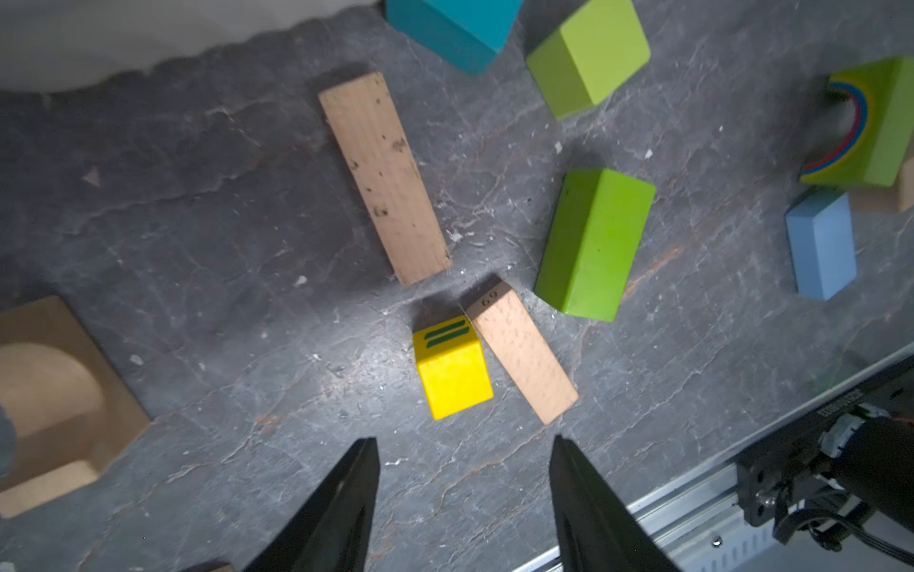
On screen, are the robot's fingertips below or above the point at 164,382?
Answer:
The robot's fingertips appear below the point at 164,382 in the picture.
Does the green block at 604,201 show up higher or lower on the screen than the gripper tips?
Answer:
In the image, the green block at 604,201 appears higher than the gripper tips.
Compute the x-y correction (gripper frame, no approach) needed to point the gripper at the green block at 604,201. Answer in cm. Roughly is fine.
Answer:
Move the gripper 6 cm right and 5 cm up.
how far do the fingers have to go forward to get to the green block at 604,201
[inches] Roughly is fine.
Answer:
Estimated 3 in.
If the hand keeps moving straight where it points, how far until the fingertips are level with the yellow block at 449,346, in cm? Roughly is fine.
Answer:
The yellow block at 449,346 is 5 cm ahead.
